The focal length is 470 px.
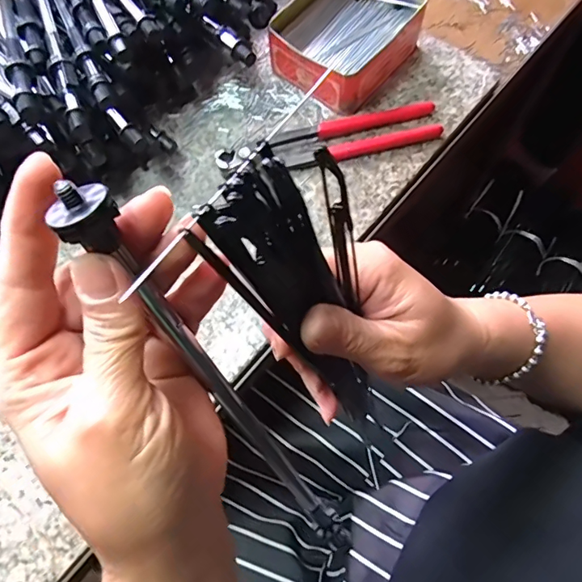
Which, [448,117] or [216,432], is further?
[448,117]

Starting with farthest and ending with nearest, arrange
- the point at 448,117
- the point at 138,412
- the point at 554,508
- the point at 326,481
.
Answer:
1. the point at 326,481
2. the point at 448,117
3. the point at 554,508
4. the point at 138,412

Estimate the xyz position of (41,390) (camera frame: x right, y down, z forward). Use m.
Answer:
(-0.082, 0.033, 0.156)

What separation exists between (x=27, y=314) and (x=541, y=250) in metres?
1.06

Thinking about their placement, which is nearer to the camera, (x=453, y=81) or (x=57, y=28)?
(x=57, y=28)

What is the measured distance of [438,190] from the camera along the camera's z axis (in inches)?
39.80

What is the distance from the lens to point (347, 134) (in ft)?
1.40

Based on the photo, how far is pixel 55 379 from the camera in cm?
15.8

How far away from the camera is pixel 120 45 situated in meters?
0.33

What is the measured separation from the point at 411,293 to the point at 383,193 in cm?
21.7

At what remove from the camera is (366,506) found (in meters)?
0.42

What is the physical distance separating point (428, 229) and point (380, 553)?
2.435ft

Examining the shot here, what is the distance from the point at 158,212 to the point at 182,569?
0.421ft

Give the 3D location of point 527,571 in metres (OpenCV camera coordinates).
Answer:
(0.113, 0.134, 0.225)

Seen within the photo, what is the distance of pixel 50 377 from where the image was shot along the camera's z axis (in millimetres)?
157

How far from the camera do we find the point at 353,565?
0.40 meters

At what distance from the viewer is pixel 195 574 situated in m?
0.18

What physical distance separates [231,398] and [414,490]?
0.885 ft

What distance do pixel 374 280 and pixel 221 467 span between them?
3.98 inches

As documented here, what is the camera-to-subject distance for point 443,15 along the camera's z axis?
498 mm

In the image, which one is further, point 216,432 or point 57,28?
point 57,28

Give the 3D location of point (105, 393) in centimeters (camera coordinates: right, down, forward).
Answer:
(-5.6, 3.1, 14.3)

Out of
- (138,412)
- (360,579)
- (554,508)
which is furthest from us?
(360,579)
